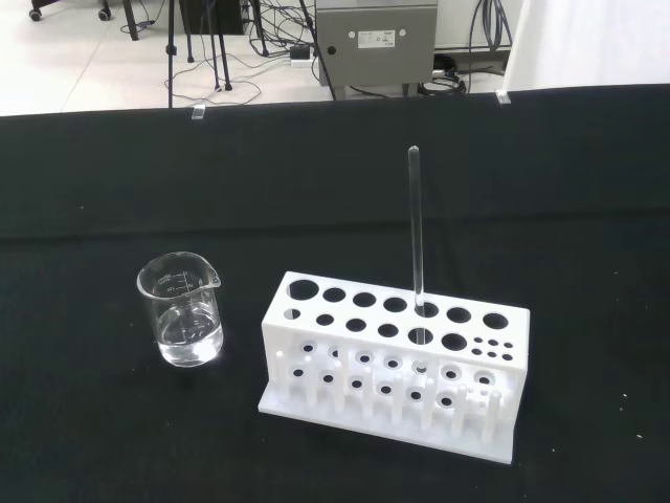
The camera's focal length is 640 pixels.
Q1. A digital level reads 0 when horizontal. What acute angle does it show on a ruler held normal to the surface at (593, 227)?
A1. 90°.

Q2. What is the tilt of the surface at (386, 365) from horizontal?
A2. 82°.

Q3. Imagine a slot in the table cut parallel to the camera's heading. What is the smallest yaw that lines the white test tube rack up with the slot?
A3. 75°.

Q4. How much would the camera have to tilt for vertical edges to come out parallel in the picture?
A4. 41°.

